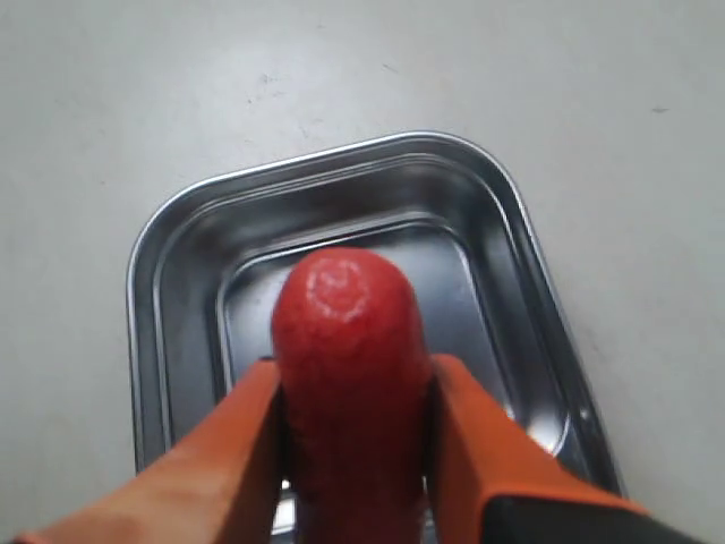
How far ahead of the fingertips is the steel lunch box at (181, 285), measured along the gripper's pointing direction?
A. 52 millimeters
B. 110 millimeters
B. 110 millimeters

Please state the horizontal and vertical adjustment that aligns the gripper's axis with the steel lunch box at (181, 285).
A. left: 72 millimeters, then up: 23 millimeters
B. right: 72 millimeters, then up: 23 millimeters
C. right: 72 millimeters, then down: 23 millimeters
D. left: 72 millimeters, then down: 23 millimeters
D. left: 72 millimeters, then down: 23 millimeters

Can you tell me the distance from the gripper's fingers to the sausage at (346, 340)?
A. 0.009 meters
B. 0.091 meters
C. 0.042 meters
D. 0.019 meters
C. 0.042 meters

